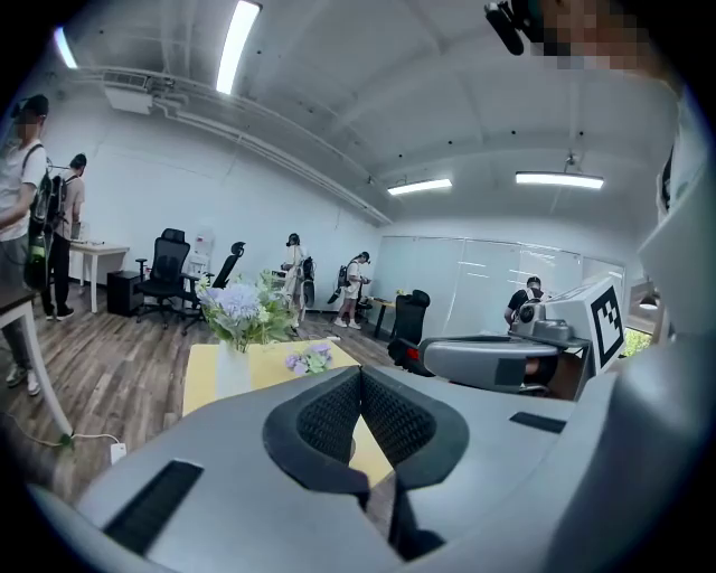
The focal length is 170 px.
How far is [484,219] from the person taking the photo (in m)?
3.381

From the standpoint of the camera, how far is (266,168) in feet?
9.585

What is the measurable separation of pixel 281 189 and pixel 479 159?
4.363m

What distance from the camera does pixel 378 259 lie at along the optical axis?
5275 mm

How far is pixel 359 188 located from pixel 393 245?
1.913m

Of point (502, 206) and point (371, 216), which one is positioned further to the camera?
point (371, 216)

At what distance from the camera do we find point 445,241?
396.9 cm

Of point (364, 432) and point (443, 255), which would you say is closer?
point (364, 432)

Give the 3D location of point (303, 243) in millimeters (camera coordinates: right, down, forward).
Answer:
(-1302, -941, 3836)

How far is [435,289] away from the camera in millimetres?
4001

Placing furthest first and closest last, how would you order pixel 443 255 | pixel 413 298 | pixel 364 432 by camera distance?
1. pixel 443 255
2. pixel 413 298
3. pixel 364 432

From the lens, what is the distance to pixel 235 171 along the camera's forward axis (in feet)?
8.258

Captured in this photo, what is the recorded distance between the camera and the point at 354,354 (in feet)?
8.829

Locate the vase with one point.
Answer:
(233, 367)

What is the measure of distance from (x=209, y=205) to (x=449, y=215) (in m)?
5.365

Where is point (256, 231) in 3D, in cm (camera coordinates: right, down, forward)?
(-207.9, -106.2, 306.7)

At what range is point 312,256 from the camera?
159.48 inches

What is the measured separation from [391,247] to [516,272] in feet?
10.967
